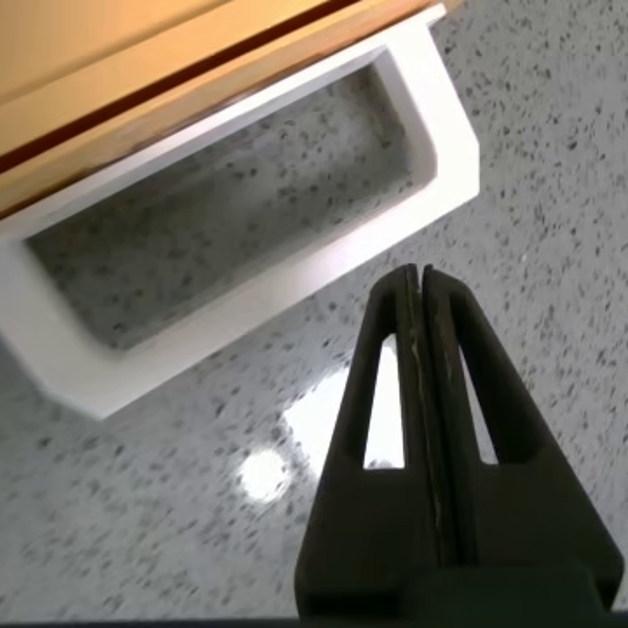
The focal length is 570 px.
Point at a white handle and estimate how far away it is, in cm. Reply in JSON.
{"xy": [89, 375], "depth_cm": 15.0}
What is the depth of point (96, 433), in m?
0.191
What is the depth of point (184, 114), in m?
0.132
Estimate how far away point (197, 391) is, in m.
0.200
